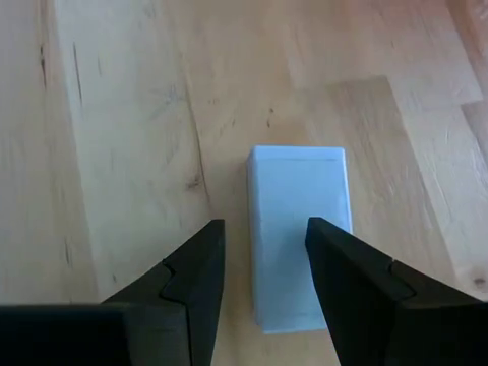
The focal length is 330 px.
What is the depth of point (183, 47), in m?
0.131
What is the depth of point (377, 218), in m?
0.128
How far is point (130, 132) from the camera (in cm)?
12.3
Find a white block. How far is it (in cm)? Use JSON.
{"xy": [297, 174], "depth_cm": 11.0}
